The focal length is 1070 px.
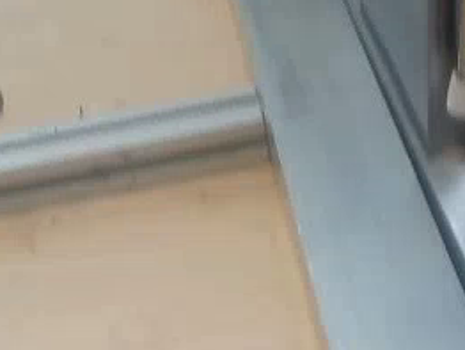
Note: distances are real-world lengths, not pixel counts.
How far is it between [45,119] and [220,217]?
0.129m

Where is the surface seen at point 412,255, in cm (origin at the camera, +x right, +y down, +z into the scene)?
(6.6, 2.9, 39.4)

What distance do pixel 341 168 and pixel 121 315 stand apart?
11.3cm

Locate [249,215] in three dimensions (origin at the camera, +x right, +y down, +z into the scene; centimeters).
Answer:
(0.8, 1.9, 49.4)

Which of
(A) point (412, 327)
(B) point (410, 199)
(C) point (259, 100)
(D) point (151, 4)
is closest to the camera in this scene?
(A) point (412, 327)

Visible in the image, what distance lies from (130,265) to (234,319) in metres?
0.060

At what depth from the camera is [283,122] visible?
465 mm

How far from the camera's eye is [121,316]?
0.455m

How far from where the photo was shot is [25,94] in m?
0.588

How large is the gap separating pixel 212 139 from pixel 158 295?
8.3 cm

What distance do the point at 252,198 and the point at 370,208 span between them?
9.7cm

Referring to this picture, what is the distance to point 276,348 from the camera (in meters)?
0.432

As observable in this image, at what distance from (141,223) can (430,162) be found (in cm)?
14.1

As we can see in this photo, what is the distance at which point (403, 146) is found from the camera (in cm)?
44.1

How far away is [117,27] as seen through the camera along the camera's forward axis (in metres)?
0.629

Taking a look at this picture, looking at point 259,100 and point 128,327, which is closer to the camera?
point 128,327

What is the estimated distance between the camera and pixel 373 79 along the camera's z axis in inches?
18.84

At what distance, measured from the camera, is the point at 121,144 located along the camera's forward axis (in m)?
0.499

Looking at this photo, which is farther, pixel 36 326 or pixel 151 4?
pixel 151 4

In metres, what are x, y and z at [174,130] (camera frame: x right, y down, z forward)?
(-0.027, -0.021, 0.502)

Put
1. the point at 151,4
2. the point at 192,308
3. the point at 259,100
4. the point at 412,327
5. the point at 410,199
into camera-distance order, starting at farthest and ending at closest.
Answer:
the point at 151,4
the point at 259,100
the point at 192,308
the point at 410,199
the point at 412,327

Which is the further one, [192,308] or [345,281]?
[192,308]

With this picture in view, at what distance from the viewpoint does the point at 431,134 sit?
0.425 metres
